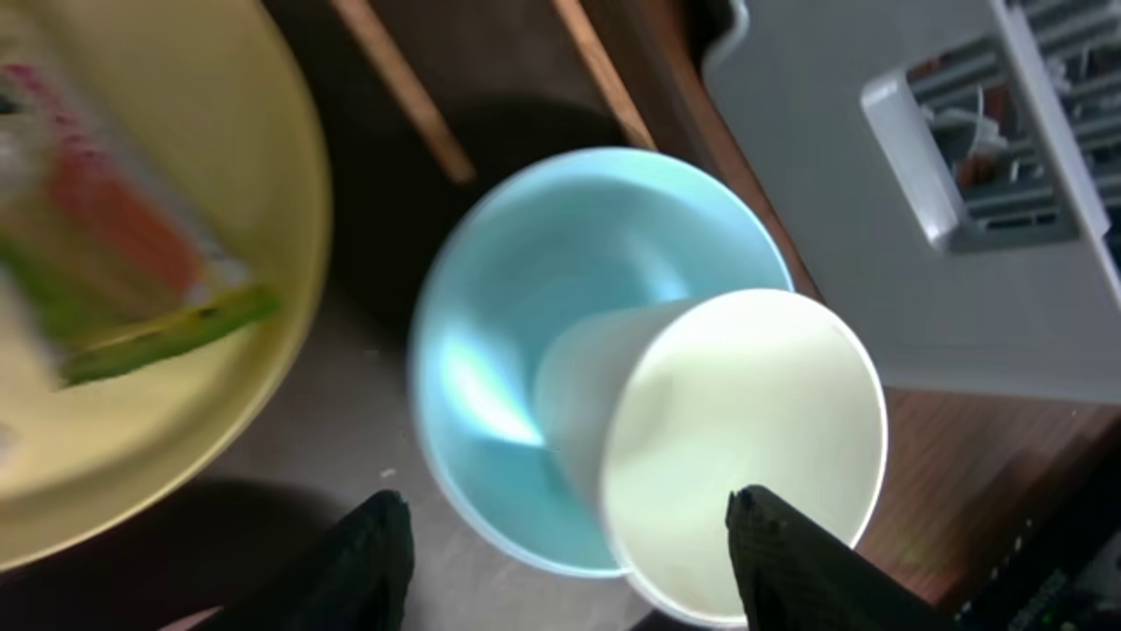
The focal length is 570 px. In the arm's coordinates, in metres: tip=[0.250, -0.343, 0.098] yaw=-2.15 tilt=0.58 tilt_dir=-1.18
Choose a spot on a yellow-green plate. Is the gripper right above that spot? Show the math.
Yellow-green plate: at (184, 62)
Going straight down, the gripper lands at: (473, 435)
Gap right in the picture ≈ -0.080 m
Gap up in the picture ≈ 0.106 m
Picture right, in the arm's axes = (cos(yaw), sin(yaw)) = (cos(-2.15), sin(-2.15)) = (-0.547, -0.837)
Picture up, in the arm's axes = (-sin(yaw), cos(yaw)) = (0.837, -0.547)
Move = gap right × picture right + gap up × picture up = -0.080 × (-0.547, -0.837) + 0.106 × (0.837, -0.547) = (0.132, 0.009) m
Goal = tip + move = (0.250, -0.343) + (0.132, 0.009) = (0.382, -0.334) m
Length of the move = √(0.132² + 0.009²) = 0.132 m
Lined up (within 0.02 m)? 0.132 ≥ 0.02, so no
